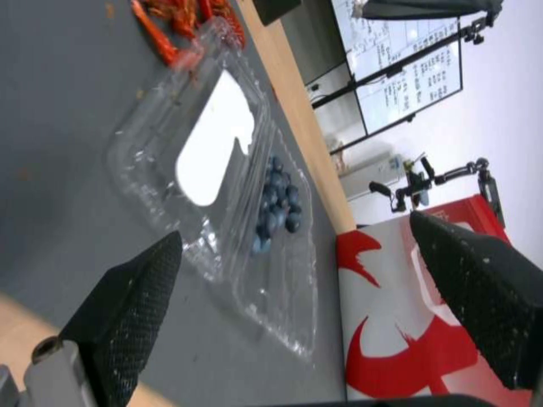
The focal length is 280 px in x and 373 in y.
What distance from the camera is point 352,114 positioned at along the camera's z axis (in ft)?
9.607

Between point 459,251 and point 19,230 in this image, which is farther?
point 19,230

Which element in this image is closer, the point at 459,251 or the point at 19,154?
the point at 459,251

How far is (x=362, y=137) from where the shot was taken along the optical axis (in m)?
2.993

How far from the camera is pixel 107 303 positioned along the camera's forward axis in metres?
0.075

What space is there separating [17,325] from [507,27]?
317.6cm

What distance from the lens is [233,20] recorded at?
1.065 feet

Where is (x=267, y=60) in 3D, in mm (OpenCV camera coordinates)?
(-7, -193, 483)

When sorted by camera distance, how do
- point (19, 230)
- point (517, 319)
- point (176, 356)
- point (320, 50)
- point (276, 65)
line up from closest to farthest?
point (517, 319)
point (19, 230)
point (176, 356)
point (276, 65)
point (320, 50)

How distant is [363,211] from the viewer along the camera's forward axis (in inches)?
118.27

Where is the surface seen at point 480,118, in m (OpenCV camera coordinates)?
(2.038, -0.639, 2.648)

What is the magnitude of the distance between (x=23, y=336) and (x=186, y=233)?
0.344 ft

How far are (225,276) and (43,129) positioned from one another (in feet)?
0.479

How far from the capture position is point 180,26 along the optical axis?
23.6cm

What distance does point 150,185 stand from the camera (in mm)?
187

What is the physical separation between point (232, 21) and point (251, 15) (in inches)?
6.52

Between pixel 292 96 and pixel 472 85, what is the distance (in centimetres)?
272.5

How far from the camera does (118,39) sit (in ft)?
0.619

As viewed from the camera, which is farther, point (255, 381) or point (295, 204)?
point (295, 204)

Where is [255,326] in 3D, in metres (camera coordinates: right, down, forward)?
(-0.015, 0.085, 0.260)

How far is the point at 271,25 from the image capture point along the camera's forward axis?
0.566m

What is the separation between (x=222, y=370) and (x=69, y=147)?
151 millimetres

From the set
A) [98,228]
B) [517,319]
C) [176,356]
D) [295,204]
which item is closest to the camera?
[517,319]
